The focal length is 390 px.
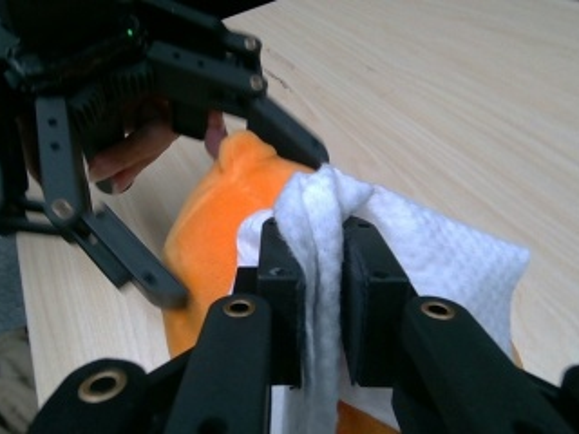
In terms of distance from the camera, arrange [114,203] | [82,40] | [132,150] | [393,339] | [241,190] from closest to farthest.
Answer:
[393,339] < [241,190] < [82,40] < [132,150] < [114,203]

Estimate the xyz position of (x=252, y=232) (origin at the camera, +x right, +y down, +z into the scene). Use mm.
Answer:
(-9, 4, 96)

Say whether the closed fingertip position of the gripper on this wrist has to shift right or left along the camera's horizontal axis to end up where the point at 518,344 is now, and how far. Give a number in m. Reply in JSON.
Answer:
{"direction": "right", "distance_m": 0.110}

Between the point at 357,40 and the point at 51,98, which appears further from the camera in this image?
the point at 357,40

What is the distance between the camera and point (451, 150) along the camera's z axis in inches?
11.83

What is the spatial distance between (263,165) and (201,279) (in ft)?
0.160

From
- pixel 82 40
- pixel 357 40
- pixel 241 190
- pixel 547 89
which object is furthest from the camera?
pixel 357 40

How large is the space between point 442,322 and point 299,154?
3.72 inches

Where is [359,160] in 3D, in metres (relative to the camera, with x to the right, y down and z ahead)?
(0.053, -0.044, 0.304)

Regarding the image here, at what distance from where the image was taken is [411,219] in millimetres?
106

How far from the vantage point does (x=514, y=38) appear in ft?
1.313

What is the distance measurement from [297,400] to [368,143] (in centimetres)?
26.2

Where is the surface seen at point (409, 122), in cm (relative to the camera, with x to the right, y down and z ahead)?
(9.9, -7.9, 32.9)

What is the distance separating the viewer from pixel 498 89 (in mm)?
346

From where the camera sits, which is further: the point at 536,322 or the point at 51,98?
the point at 536,322

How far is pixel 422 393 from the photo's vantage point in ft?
0.205

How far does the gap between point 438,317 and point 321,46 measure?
0.422 m

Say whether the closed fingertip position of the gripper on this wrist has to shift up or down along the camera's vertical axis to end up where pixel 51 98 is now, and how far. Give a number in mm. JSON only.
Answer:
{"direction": "up", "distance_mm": 48}

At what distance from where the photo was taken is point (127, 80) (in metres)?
0.149

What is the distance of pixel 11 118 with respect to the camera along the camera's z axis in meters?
0.136

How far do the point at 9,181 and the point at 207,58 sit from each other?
0.285 feet

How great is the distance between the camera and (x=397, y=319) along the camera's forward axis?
0.073 m

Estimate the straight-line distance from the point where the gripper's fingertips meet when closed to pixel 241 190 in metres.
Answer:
0.027

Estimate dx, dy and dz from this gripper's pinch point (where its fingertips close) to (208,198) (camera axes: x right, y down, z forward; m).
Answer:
(-0.031, -0.013, 0.012)

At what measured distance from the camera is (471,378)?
52 millimetres

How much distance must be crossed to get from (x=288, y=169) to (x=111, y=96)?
0.077 metres

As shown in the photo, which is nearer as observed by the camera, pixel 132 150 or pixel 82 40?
pixel 82 40
